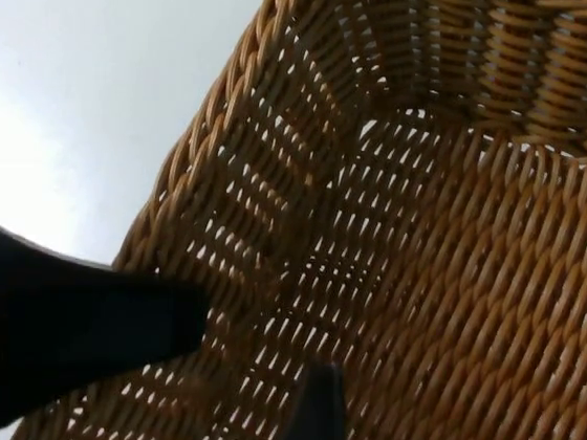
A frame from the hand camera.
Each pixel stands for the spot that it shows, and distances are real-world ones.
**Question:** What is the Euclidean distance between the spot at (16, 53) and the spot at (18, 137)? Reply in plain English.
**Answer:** Roughly 78 mm in a straight line.

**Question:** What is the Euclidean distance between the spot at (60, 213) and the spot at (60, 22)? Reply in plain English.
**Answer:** Roughly 169 mm in a straight line.

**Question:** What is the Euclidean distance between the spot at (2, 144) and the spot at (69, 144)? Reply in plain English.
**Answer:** Roughly 53 mm in a straight line.

